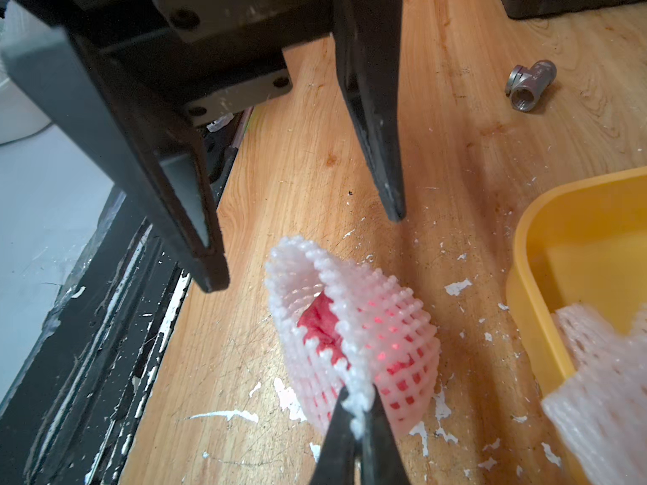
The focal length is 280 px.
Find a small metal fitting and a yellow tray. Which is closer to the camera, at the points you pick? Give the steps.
Small metal fitting: pixel (529, 82), depth ≈ 27.4 cm
Yellow tray: pixel (608, 237), depth ≈ 20.7 cm
Depths: 20.7 < 27.4
Closer to the camera: yellow tray
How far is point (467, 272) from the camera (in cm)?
23.0
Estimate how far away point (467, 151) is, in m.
0.285
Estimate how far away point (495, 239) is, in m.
0.238
